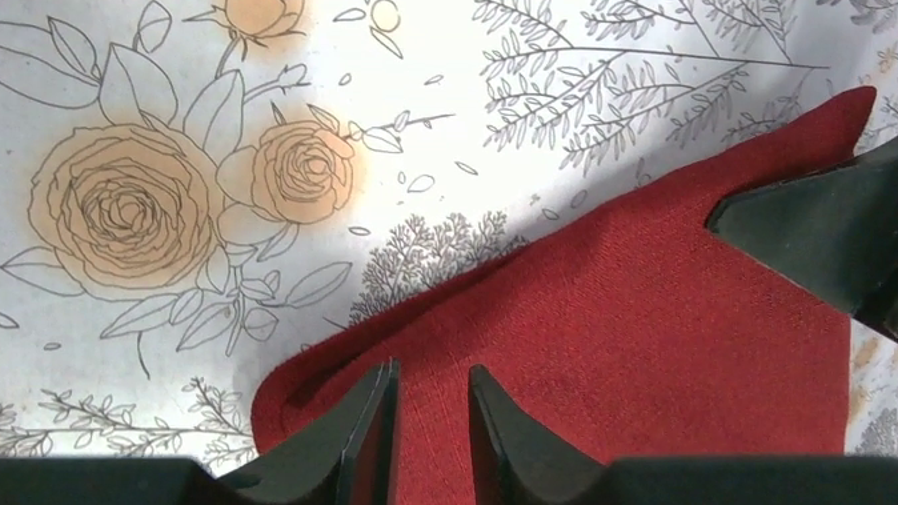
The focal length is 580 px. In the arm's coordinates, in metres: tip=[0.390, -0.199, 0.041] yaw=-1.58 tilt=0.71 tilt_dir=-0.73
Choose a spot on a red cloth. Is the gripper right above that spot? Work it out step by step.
Red cloth: at (649, 341)
Going straight down, the gripper lands at: (392, 338)
Offset right in the image ~ 0.105 m
Offset up in the image ~ -0.023 m
Image right, in the arm's axes = (cos(yaw), sin(yaw)) = (cos(-1.58), sin(-1.58)) = (-0.009, -1.000)
Image up, in the arm's axes = (-sin(yaw), cos(yaw)) = (1.000, -0.009)
Move = offset right * image right + offset up * image up = 0.105 * (-0.009, -1.000) + (-0.023) * (1.000, -0.009) = (-0.024, -0.105) m
Goal = tip + move = (0.390, -0.199) + (-0.024, -0.105) = (0.366, -0.304) m
Length of the move = sqrt((-0.024)**2 + (-0.105)**2) = 0.108 m
Lined up (within 0.02 m)? 0.108 >= 0.02, so no
